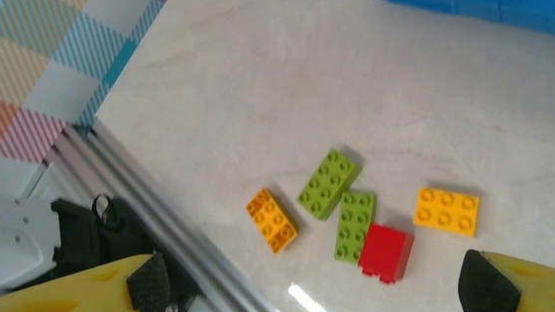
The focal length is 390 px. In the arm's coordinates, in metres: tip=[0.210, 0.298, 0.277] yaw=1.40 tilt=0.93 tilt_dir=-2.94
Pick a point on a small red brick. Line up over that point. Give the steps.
Small red brick: at (385, 253)
Where the gripper would land: (458, 279)
Gap right in the image: about -0.049 m
Gap up in the image: about 0.022 m
Image right, in the arm's axes = (cos(yaw), sin(yaw)) = (cos(1.40), sin(1.40)) = (0.170, 0.985)
Image up, in the arm's axes = (-sin(yaw), cos(yaw)) = (-0.985, 0.170)
Move = gap right * image right + gap up * image up = -0.049 * (0.170, 0.985) + 0.022 * (-0.985, 0.170) = (-0.030, -0.045) m
Target = tip + move = (0.210, 0.298) + (-0.030, -0.045) = (0.180, 0.253) m
Length of the move = sqrt((-0.030)^2 + (-0.045)^2) = 0.054 m
Lined up before moving (within 0.02 m)? 0.054 >= 0.02, so no
